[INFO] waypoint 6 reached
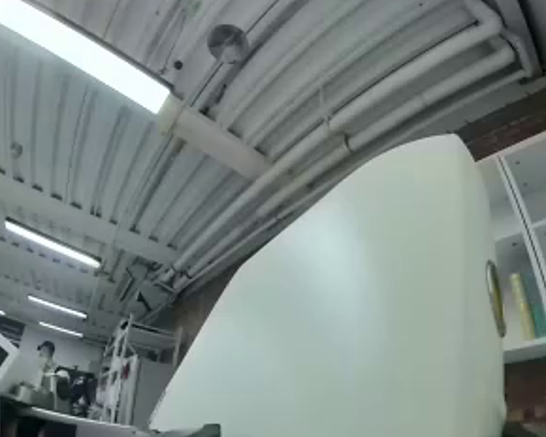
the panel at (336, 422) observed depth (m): 0.05
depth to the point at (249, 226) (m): 2.56
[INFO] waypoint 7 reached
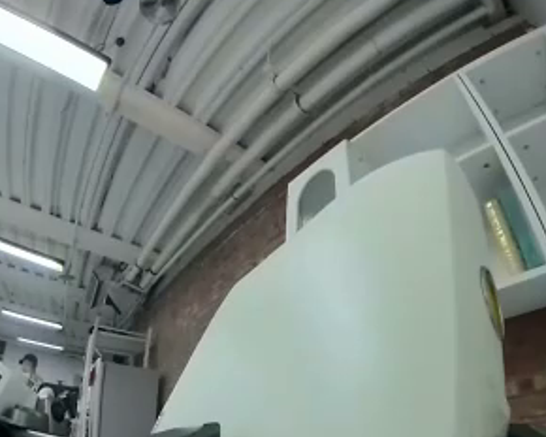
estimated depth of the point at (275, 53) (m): 1.78
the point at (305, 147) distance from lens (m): 1.89
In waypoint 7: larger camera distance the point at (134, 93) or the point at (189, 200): point at (189, 200)
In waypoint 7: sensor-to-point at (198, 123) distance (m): 2.19
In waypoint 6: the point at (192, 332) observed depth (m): 3.41
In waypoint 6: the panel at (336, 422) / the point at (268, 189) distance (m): 2.19
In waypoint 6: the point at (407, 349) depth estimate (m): 0.05
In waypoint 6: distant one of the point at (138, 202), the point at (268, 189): point at (138, 202)
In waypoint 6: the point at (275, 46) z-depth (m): 1.75
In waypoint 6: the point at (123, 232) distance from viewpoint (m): 3.67
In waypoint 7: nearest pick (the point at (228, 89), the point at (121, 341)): point at (228, 89)
